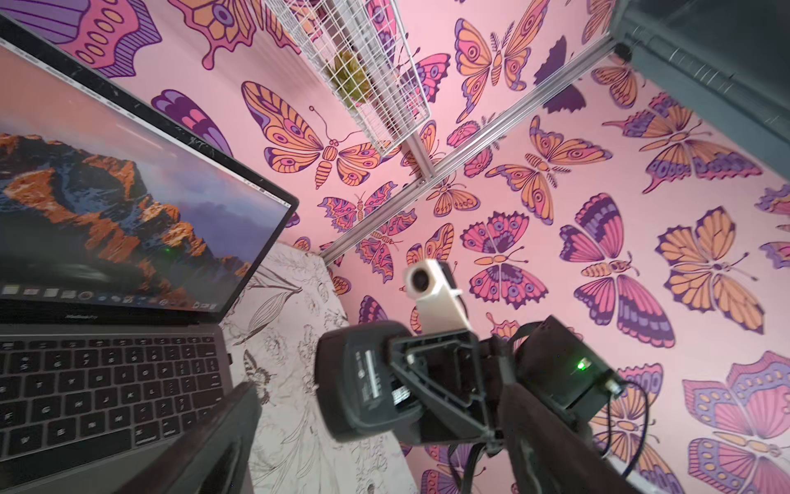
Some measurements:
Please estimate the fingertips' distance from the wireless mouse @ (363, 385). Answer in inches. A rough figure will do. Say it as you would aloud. Two inches
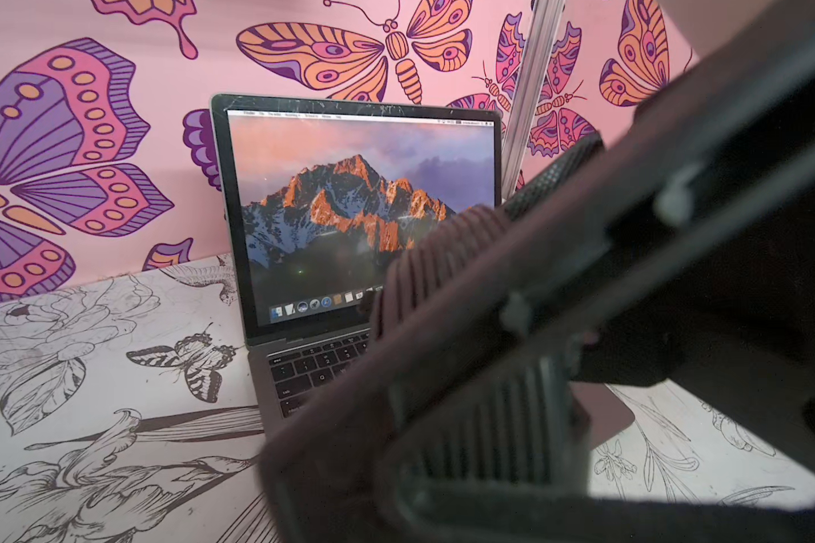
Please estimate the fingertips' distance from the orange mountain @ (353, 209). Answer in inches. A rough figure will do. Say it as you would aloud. Twelve inches
